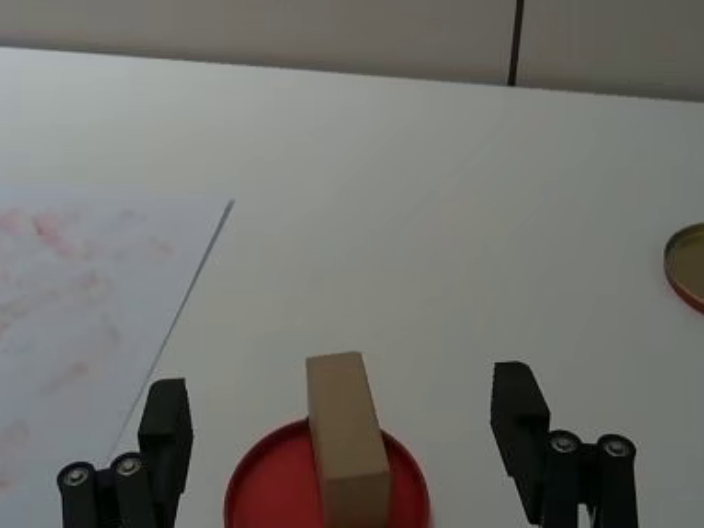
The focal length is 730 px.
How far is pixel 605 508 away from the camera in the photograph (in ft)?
0.475

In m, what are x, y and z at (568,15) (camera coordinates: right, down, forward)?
(0.129, -0.148, 0.425)

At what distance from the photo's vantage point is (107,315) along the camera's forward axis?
308 millimetres

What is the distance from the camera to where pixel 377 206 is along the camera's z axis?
14.31 inches

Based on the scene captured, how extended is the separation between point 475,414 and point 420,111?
0.716 ft

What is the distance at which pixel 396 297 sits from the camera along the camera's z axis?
31.5 cm

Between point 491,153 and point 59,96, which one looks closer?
point 491,153

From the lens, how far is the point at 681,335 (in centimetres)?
29.6

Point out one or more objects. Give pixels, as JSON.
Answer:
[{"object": "stamp", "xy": [346, 444]}]

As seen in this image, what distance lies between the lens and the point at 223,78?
1.537 ft

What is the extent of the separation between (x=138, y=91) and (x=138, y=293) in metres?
0.193

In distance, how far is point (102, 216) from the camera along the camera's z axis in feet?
1.188

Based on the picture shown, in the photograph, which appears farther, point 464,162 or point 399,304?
point 464,162

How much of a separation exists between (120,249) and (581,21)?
0.295 metres

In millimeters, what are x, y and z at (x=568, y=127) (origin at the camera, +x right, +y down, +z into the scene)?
(124, -78, 415)

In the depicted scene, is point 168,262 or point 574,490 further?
point 168,262

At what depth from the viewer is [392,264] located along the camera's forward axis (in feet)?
1.090

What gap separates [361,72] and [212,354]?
0.844 feet
